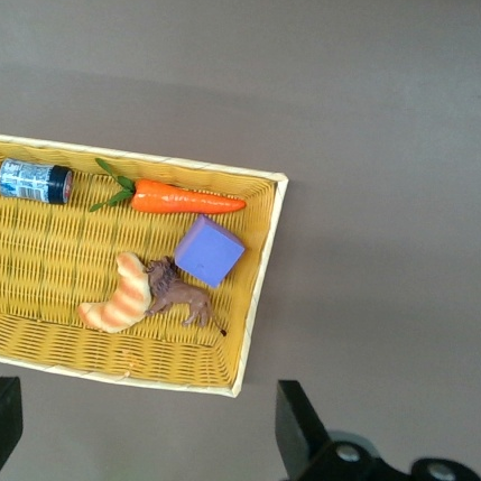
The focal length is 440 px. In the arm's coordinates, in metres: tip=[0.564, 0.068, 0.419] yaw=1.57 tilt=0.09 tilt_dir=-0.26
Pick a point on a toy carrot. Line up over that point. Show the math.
Toy carrot: pixel (153, 196)
Going straight down, the gripper lands at: (177, 213)
Gap right in the image ≈ -0.030 m
Gap up in the image ≈ 0.027 m
Image right, in the arm's axes = (cos(yaw), sin(yaw)) = (cos(1.57), sin(1.57)) = (0.001, 1.000)
Image up, in the arm's axes = (-sin(yaw), cos(yaw)) = (-1.000, 0.001)
Move = gap right × image right + gap up × image up = -0.030 × (0.001, 1.000) + 0.027 × (-1.000, 0.001) = (-0.027, -0.030) m
Target = tip + move = (0.564, 0.068) + (-0.027, -0.030) = (0.537, 0.038) m
Distance to move = √((-0.027)² + (-0.030)²) = 0.040 m
Already lined up (within 0.02 m)? 0.040 ≥ 0.02, so no
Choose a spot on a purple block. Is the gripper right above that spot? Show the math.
Purple block: pixel (207, 252)
Going straight down, the gripper lands at: (177, 213)
Gap right in the image ≈ 0.037 m
Gap up in the image ≈ -0.040 m
Image right, in the arm's axes = (cos(yaw), sin(yaw)) = (cos(1.57), sin(1.57)) = (0.001, 1.000)
Image up, in the arm's axes = (-sin(yaw), cos(yaw)) = (-1.000, 0.001)
Move = gap right × image right + gap up × image up = 0.037 × (0.001, 1.000) + (-0.040) × (-1.000, 0.001) = (0.040, 0.037) m
Target = tip + move = (0.564, 0.068) + (0.040, 0.037) = (0.604, 0.105) m
Distance to move = √(0.040² + 0.037²) = 0.054 m
Lined up (within 0.02 m)? 0.054 ≥ 0.02, so no
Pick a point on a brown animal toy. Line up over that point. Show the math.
Brown animal toy: pixel (170, 290)
Going straight down, the gripper lands at: (177, 213)
Gap right in the image ≈ -0.010 m
Gap up in the image ≈ -0.099 m
Image right, in the arm's axes = (cos(yaw), sin(yaw)) = (cos(1.57), sin(1.57)) = (0.001, 1.000)
Image up, in the arm's axes = (-sin(yaw), cos(yaw)) = (-1.000, 0.001)
Move = gap right × image right + gap up × image up = -0.010 × (0.001, 1.000) + (-0.099) × (-1.000, 0.001) = (0.099, -0.010) m
Target = tip + move = (0.564, 0.068) + (0.099, -0.010) = (0.663, 0.058) m
Distance to move = √(0.099² + (-0.010)²) = 0.100 m
Already lined up (within 0.02 m)? 0.100 ≥ 0.02, so no
